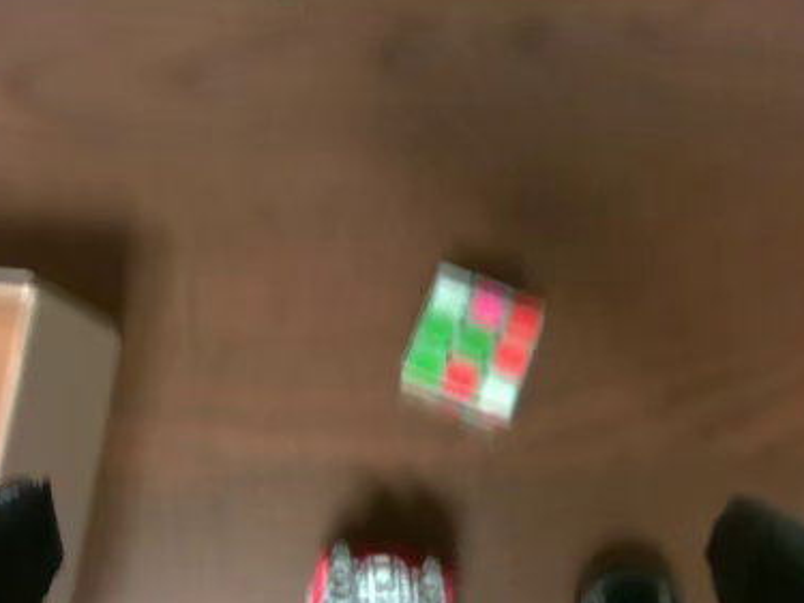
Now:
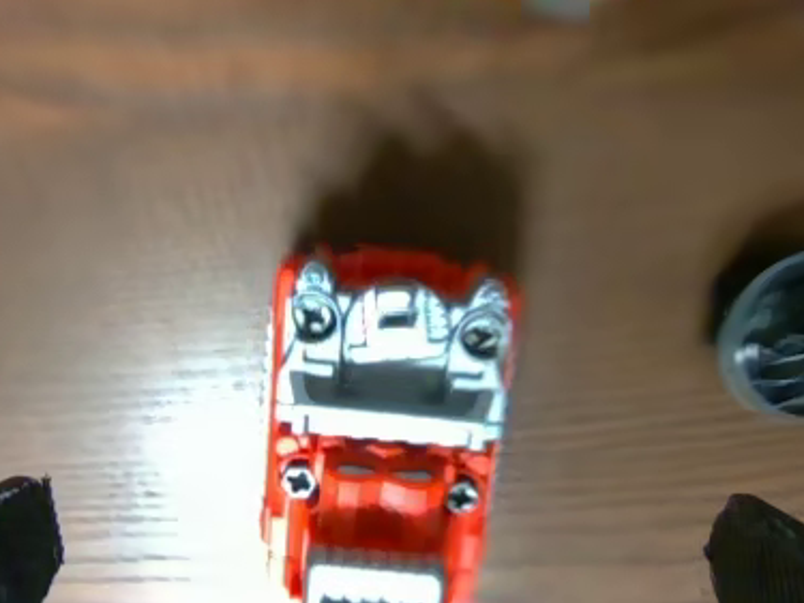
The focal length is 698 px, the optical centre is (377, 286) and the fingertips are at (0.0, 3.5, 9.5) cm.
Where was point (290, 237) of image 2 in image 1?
[323, 545]
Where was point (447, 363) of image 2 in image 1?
out of view
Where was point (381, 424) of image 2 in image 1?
out of view
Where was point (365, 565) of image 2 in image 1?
out of view
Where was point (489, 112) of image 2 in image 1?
[441, 480]
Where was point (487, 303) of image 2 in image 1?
[432, 578]
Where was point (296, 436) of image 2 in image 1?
out of view
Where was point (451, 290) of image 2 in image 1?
[413, 571]
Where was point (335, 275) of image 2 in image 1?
[352, 560]
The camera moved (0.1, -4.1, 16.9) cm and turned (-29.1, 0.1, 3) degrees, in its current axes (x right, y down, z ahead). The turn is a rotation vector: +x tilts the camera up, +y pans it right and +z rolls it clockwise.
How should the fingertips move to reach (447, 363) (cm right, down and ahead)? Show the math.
Same point in image 1: out of view, so can't triangulate
Depth ≈ 16.5 cm
Right of the camera = (x - centre x) · depth / focal length = (447 - 377) · 16.5 / 698 = 1.7 cm
Down from the camera = (y - centre y) · depth / focal length = (363 - 286) · 16.5 / 698 = 1.8 cm
From the fingertips = (right, down, depth) - fingertips = (1.7, 1.8, 16.5) - (0.0, 3.5, 9.5) = (1.7, -1.7, 7.0) cm
Is that point where the fingertips would close? no
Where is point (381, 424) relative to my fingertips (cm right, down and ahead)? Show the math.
Same point in image 1: out of view, so can't triangulate
Depth ≈ 16.2 cm
Right of the camera = (x - centre x) · depth / focal length = (381 - 377) · 16.2 / 698 = 0.1 cm
Down from the camera = (y - centre y) · depth / focal length = (424 - 286) · 16.2 / 698 = 3.2 cm
From the fingertips = (right, down, depth) - fingertips = (0.1, 3.2, 16.2) - (0.0, 3.5, 9.5) = (0.1, -0.3, 6.7) cm
Is that point where the fingertips would close? no
